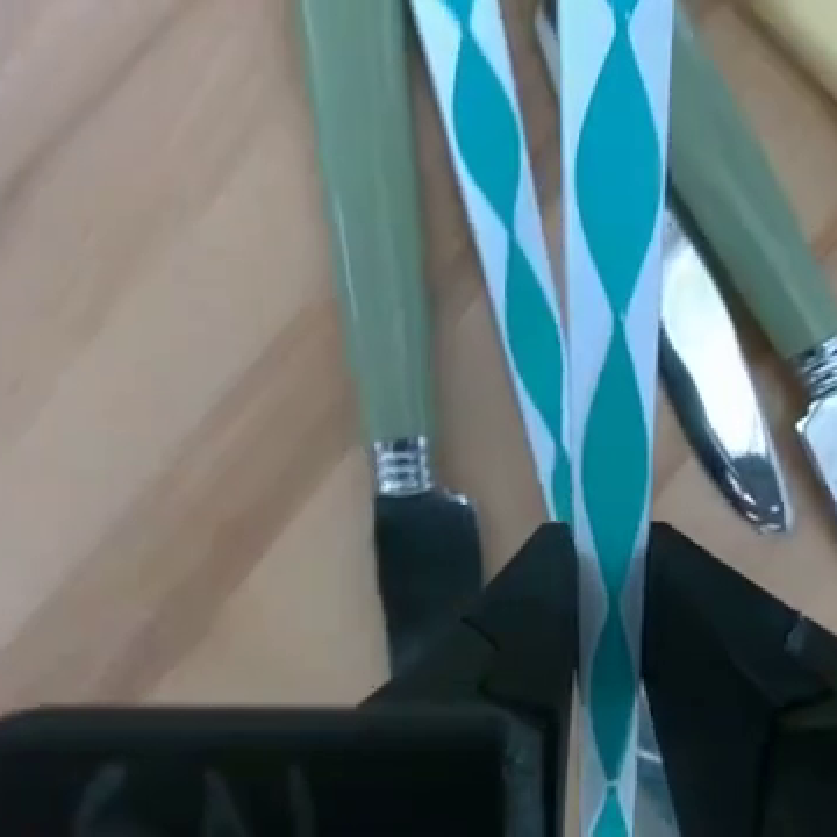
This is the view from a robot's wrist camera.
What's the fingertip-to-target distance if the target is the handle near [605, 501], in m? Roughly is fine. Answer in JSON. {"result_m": 0.02}
